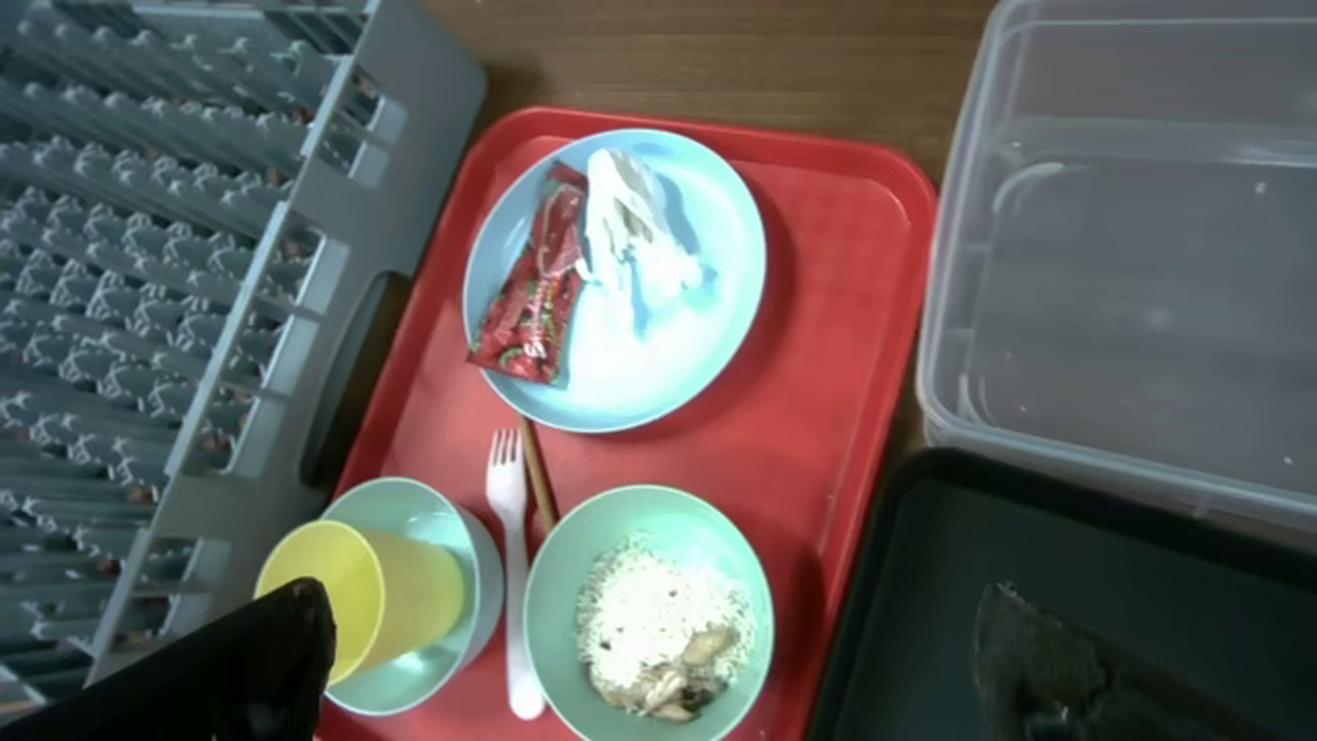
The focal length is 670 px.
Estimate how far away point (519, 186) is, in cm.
41.6
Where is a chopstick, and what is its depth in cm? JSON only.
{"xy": [523, 422], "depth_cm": 38.9}
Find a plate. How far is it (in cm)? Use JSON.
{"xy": [632, 371], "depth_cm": 37.9}
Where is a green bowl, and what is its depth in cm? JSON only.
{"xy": [688, 532], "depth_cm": 33.5}
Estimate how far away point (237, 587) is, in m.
0.389
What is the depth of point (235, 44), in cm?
48.0
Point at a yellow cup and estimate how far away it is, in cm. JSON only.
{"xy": [392, 577], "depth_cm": 30.7}
